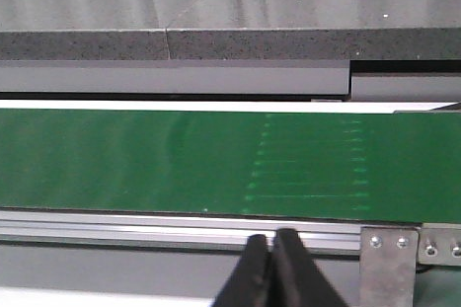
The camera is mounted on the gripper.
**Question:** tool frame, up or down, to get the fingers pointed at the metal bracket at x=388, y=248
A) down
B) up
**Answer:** A)

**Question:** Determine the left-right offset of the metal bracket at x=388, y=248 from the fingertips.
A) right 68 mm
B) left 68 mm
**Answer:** A)

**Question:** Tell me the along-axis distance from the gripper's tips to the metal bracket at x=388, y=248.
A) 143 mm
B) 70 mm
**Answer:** A)

